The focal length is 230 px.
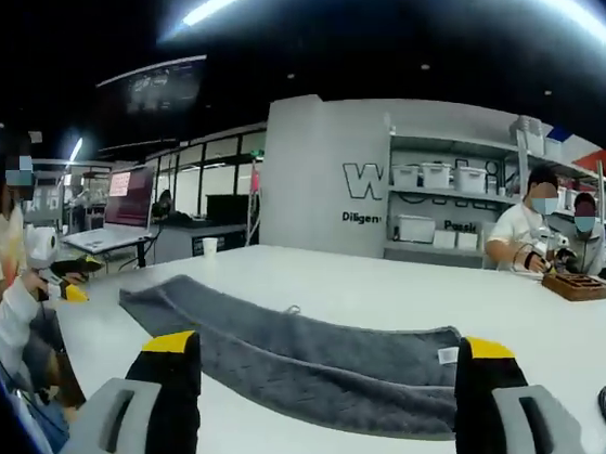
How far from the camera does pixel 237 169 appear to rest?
162.97 inches

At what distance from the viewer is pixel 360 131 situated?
2774 mm

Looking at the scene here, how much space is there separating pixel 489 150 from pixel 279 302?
263.9 centimetres

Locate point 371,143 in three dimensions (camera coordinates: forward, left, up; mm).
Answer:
(2730, -861, 1083)

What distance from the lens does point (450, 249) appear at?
6.403 feet

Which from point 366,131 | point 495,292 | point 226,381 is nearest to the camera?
point 226,381

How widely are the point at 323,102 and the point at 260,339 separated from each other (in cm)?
329.0

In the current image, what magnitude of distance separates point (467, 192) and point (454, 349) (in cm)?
205.2

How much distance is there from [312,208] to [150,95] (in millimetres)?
2560

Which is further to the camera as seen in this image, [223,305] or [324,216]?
[324,216]

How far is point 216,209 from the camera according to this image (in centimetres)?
399.9

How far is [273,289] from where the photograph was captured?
0.64 meters

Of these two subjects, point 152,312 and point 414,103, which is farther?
point 414,103

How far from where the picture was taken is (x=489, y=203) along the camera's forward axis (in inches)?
84.14

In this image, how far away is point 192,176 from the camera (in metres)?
4.70

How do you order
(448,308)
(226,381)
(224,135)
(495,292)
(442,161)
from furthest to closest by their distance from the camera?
1. (224,135)
2. (442,161)
3. (495,292)
4. (448,308)
5. (226,381)

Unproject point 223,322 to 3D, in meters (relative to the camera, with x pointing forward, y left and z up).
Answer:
(0.411, 0.161, -0.187)

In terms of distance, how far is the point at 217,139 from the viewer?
431.8 cm

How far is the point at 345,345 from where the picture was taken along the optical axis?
34.8 cm

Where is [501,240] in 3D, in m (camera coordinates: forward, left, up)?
(0.924, -1.095, -0.062)

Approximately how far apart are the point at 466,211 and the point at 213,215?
13.253ft

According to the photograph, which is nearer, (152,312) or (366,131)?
(152,312)

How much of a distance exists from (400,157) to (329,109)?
1210 mm
